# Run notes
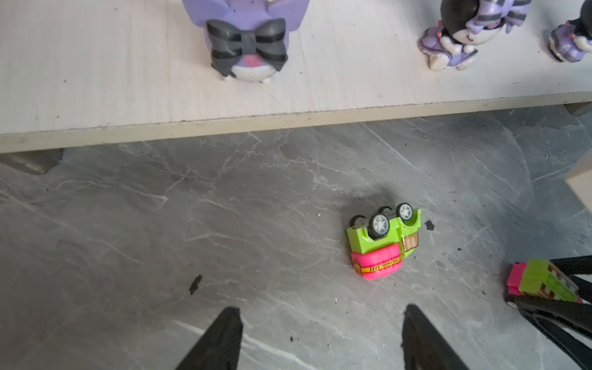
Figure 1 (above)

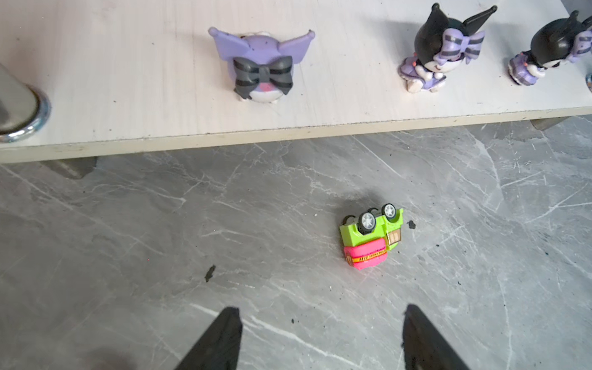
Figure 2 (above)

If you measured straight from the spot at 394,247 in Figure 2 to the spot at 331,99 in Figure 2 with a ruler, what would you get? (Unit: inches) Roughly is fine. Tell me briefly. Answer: It comes to 5 inches.
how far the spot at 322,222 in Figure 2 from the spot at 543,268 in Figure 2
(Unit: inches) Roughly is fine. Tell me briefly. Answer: roughly 9 inches
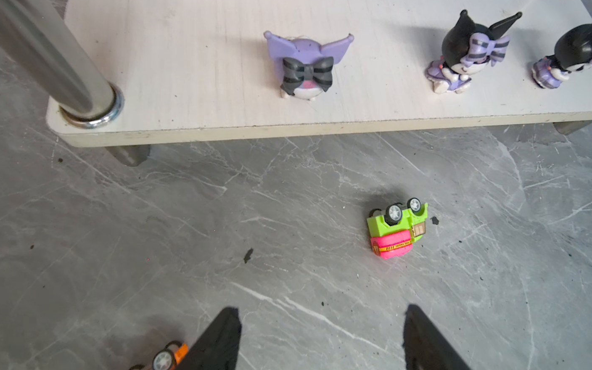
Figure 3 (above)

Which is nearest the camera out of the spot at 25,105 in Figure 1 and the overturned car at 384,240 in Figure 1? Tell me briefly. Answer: The spot at 25,105 in Figure 1 is closer to the camera.
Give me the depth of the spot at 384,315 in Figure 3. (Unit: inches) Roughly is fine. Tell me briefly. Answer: The camera is 9 inches from the spot at 384,315 in Figure 3.
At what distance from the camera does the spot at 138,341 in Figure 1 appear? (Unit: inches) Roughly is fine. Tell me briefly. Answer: The depth is 7 inches.
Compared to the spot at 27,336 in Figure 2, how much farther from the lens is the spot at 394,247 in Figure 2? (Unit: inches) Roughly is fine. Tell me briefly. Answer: By about 2 inches.
